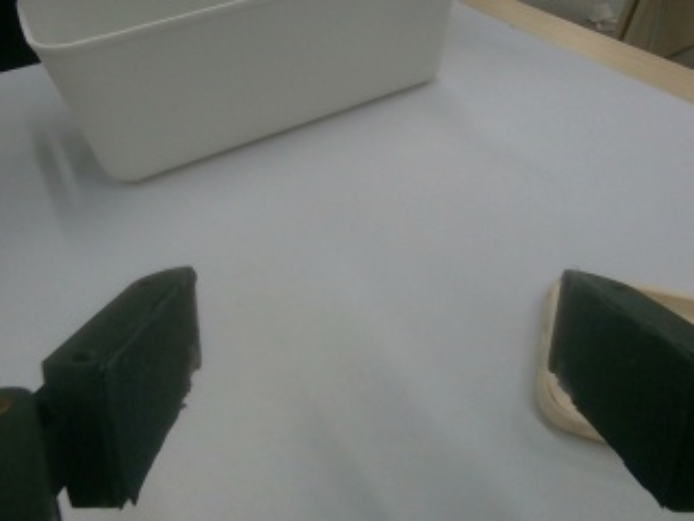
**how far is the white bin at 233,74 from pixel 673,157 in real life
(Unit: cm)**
roughly 27.9 cm

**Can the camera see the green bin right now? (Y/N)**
N

